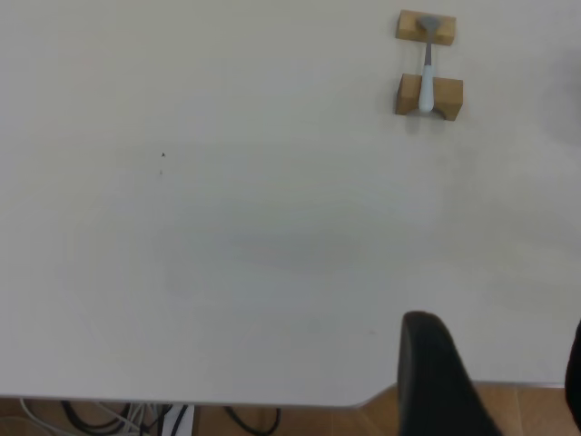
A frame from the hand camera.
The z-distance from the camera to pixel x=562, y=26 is 633 mm.
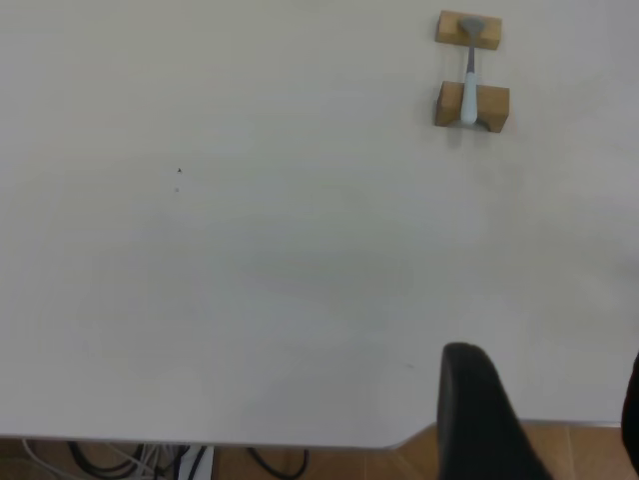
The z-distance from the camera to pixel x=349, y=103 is 593 mm.
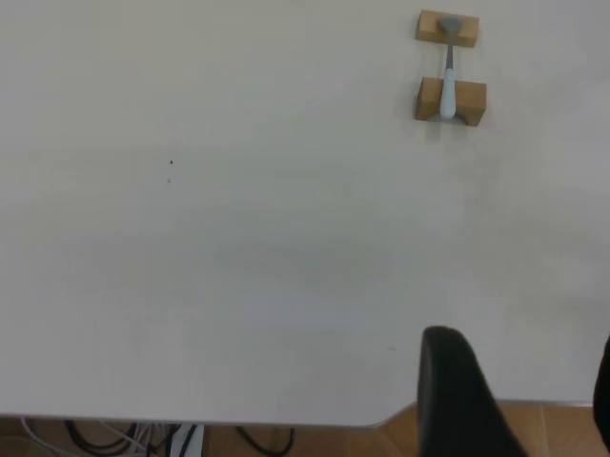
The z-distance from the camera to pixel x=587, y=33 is 630 mm.
